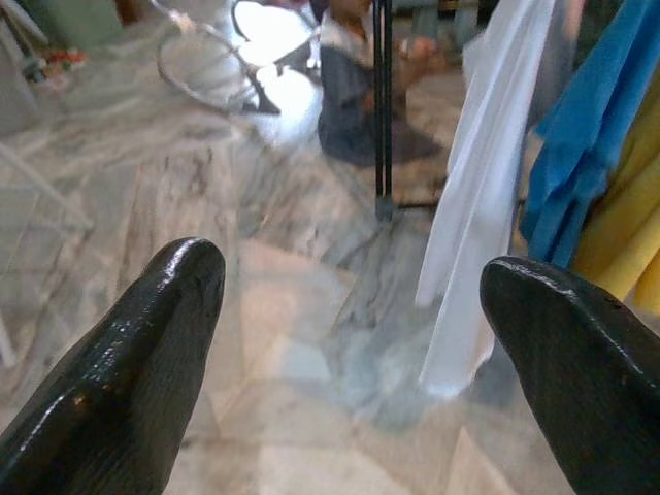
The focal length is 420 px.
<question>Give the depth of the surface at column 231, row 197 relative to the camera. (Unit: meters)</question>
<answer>Roughly 1.21 m</answer>
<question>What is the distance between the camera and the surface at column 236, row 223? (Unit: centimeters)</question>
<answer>Roughly 114 cm</answer>
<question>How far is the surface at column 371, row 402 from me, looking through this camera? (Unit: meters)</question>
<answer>Roughly 0.80 m</answer>
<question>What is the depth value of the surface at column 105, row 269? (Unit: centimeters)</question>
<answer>Roughly 106 cm</answer>
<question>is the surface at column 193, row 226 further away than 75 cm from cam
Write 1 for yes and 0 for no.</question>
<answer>1</answer>
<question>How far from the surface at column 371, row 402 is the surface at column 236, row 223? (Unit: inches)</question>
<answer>Roughly 24 in</answer>
